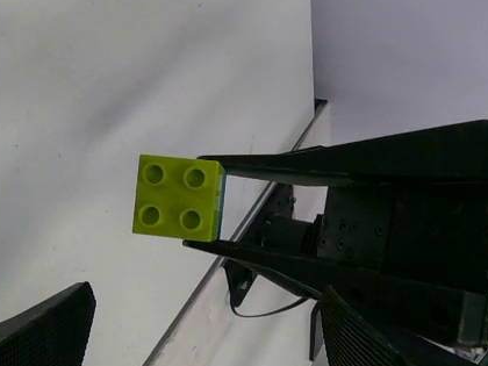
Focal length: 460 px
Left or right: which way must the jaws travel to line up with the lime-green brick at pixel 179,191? Left
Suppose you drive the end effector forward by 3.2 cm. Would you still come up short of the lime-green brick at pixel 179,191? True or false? True
